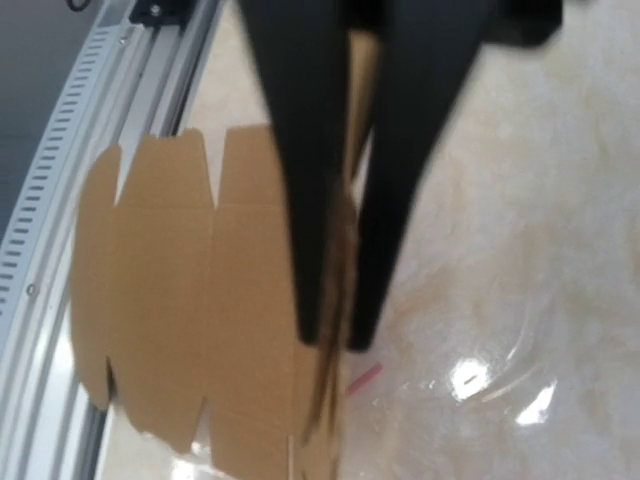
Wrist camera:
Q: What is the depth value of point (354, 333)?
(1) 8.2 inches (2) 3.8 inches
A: (2) 3.8 inches
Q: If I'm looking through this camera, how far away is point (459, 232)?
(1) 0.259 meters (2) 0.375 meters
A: (2) 0.375 meters
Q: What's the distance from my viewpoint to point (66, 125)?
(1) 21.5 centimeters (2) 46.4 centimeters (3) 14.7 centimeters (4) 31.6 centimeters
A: (2) 46.4 centimeters
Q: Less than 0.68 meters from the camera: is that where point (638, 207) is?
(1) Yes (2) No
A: (1) Yes
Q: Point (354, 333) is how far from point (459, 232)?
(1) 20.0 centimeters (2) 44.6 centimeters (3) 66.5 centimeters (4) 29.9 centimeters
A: (4) 29.9 centimeters
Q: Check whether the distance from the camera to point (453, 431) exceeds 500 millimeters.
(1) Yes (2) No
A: (2) No
